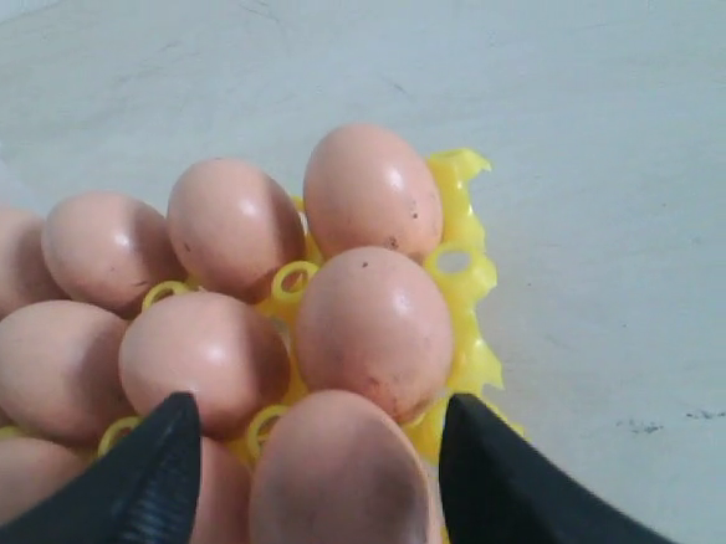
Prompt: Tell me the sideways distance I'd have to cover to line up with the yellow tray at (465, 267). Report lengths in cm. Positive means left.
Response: -4.2

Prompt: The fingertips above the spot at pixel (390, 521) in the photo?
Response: yes

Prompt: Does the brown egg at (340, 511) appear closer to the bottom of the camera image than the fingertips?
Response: yes

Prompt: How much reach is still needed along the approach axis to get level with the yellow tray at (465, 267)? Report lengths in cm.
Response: 6.5

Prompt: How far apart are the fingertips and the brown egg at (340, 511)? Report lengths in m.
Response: 0.014

